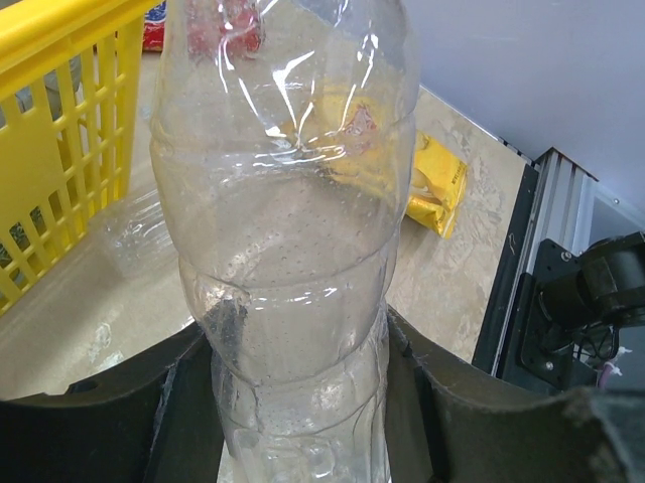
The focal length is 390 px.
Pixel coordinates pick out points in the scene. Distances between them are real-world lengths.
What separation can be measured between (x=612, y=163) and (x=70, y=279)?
754mm

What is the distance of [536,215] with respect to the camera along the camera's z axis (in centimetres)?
57.7

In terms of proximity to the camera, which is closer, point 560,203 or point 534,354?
point 534,354

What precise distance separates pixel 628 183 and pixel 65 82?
0.763 meters

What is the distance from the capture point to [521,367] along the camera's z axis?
1.468 feet

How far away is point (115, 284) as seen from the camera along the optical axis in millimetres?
346

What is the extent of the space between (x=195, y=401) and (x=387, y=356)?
5.4 cm

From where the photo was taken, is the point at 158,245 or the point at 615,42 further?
the point at 615,42

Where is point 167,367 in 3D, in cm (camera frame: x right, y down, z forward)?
(-3.5, 2.6, 8.4)

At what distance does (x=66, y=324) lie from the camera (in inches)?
12.58

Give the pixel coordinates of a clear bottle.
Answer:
[288,201]

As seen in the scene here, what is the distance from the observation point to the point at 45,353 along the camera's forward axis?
30.7 centimetres

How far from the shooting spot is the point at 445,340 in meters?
0.436

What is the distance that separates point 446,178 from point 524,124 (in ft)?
0.794

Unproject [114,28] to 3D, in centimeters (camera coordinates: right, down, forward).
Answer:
(-10.3, -10.4, 18.7)

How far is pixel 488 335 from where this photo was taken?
1.509 ft

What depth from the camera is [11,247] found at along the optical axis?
0.248 meters

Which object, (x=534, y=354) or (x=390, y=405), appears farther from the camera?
(x=534, y=354)
